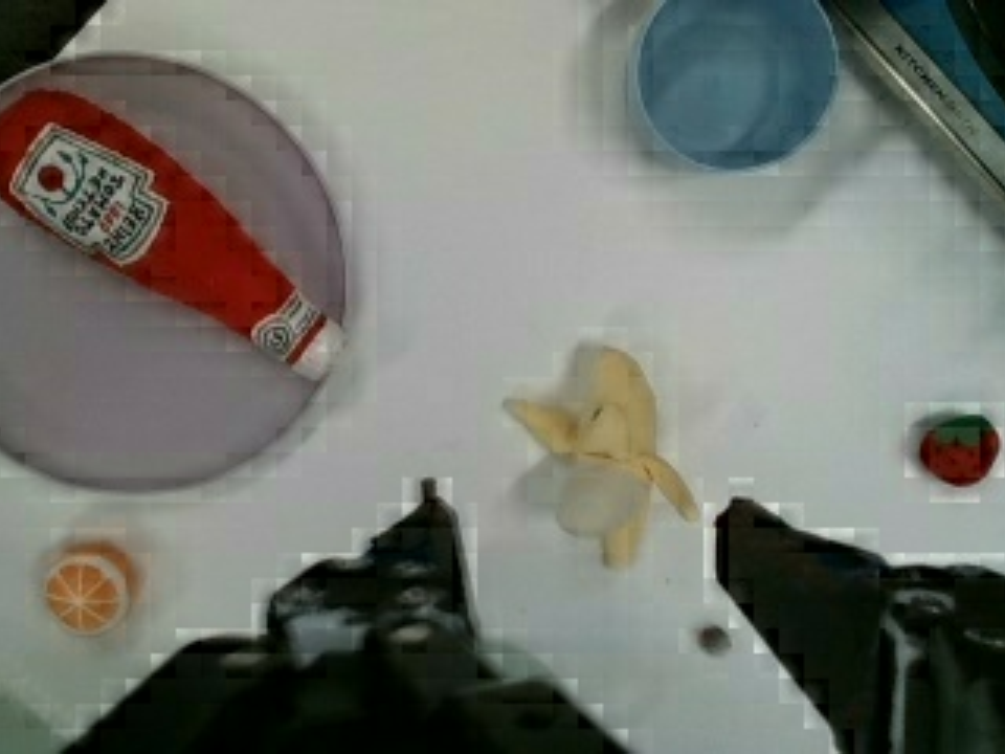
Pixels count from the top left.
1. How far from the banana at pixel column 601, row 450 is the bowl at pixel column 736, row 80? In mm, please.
231 mm
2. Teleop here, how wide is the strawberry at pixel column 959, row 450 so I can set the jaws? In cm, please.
4.5 cm
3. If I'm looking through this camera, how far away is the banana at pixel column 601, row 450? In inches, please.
22.5 in
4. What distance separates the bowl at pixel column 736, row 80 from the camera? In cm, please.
56.8 cm
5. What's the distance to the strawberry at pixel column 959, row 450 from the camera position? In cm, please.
57.9 cm
